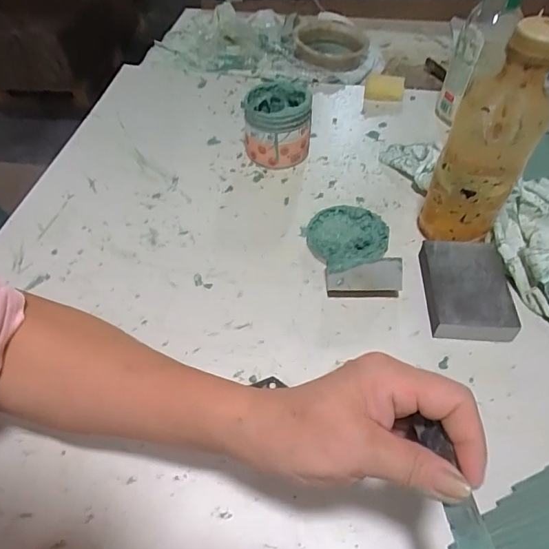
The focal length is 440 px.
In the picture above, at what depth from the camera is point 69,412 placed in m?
0.286

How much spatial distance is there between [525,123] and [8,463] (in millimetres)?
479

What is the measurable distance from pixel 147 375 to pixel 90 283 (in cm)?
21.2

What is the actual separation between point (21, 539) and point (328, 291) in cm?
31.1

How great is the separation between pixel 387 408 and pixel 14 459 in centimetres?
28.7

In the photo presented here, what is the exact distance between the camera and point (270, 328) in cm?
40.9

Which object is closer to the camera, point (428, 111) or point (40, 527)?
point (40, 527)

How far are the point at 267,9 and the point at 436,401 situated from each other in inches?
31.67

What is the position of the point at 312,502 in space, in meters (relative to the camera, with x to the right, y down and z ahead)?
(0.027, 0.163, 0.318)

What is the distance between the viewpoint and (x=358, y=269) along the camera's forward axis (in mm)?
412

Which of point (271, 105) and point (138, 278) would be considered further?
point (271, 105)

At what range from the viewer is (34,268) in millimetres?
463

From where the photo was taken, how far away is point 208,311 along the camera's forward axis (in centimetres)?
42.3

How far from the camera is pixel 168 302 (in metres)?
0.430

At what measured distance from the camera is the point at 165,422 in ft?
0.859

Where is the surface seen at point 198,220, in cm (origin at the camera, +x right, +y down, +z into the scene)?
(-8.6, -6.1, 49.6)

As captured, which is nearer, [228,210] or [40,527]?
[40,527]

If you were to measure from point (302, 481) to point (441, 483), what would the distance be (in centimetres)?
6.8

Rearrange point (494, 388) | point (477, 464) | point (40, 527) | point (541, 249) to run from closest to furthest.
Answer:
point (477, 464) → point (40, 527) → point (494, 388) → point (541, 249)

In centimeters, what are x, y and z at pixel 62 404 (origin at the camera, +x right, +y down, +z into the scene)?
(-13.8, 8.4, 28.4)

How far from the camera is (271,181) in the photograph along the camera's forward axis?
1.799 ft

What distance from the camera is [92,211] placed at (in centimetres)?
52.4

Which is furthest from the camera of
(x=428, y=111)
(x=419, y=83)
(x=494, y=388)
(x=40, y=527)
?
(x=419, y=83)
